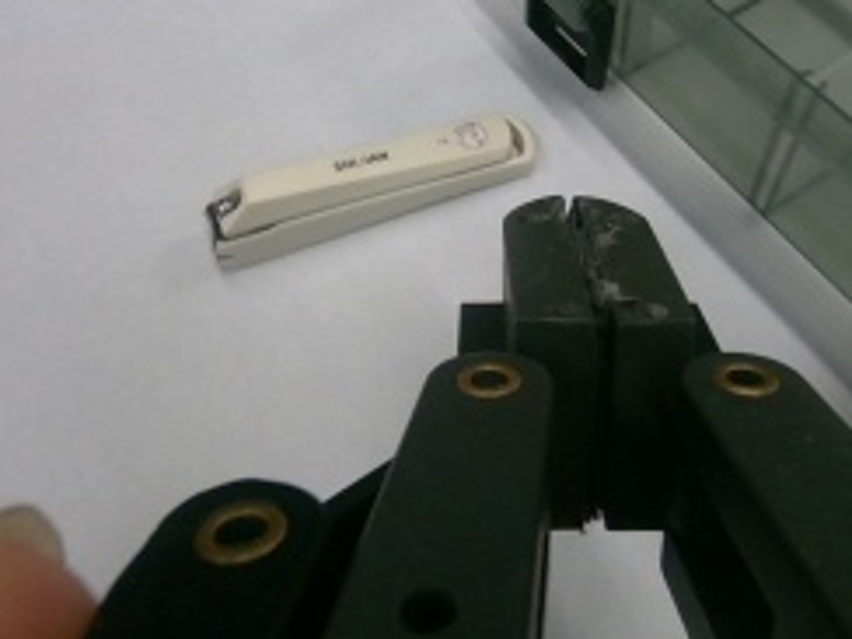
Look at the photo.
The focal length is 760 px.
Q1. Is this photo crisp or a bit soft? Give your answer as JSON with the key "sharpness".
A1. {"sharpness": "a bit soft"}

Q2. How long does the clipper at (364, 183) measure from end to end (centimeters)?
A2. About 7.1 cm

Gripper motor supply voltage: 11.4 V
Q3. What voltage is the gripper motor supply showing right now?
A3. The gripper motor supply is showing 11.4 V.

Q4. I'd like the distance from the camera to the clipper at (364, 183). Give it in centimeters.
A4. About 15.7 cm

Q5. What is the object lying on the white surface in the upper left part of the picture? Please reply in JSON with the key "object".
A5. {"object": "nail clipper"}

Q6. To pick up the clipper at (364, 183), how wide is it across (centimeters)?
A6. About 1.6 cm

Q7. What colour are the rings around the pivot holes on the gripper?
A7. The rings around the pivot holes are a brassy gold colour.

